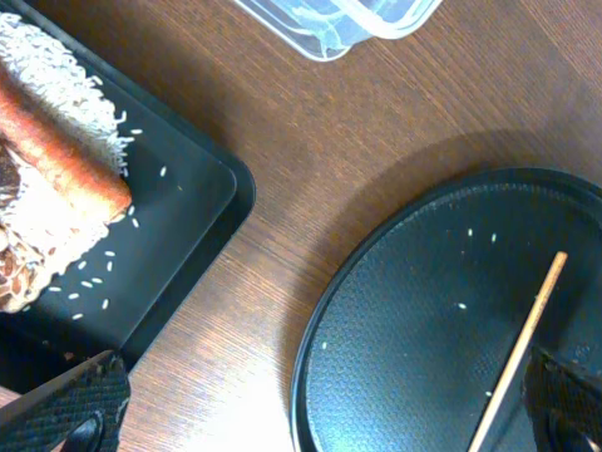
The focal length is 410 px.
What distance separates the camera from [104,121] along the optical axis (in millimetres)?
256

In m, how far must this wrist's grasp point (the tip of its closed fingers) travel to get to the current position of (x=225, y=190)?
0.20

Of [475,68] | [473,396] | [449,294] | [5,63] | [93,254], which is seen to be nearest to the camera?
[5,63]

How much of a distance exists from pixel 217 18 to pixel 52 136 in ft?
0.40

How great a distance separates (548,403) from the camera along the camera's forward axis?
82mm

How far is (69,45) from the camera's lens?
0.25m

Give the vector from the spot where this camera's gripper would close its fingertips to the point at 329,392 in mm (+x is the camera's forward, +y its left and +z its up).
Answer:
(238, -18, -103)

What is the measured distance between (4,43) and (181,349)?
0.715 ft

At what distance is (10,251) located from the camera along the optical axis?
0.25m

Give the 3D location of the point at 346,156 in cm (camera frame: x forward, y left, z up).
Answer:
(29.6, -3.4, 5.1)

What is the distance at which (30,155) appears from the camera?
0.761 feet

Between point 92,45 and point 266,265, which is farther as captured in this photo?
point 266,265

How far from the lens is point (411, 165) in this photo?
30.7cm

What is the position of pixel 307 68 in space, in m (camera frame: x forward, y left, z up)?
(0.278, -0.005, 0.107)

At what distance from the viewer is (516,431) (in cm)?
37.9

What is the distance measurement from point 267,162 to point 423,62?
0.445 ft

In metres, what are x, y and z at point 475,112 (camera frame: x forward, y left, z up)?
(0.307, -0.136, 0.088)

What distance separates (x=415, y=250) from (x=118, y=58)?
24.4cm

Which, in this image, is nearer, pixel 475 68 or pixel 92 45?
pixel 92 45

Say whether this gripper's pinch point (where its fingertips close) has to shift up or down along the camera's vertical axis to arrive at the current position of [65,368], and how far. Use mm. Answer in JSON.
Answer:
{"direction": "down", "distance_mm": 62}

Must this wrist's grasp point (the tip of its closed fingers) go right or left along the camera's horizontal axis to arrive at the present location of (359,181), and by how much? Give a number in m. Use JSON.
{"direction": "right", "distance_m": 0.038}

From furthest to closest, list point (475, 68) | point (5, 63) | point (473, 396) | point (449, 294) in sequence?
1. point (473, 396)
2. point (449, 294)
3. point (475, 68)
4. point (5, 63)

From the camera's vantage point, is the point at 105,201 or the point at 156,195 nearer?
the point at 105,201

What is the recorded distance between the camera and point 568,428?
0.08m

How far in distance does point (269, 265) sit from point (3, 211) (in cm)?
16.4

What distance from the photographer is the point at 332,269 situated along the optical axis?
31.3cm

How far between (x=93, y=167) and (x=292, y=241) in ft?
0.45
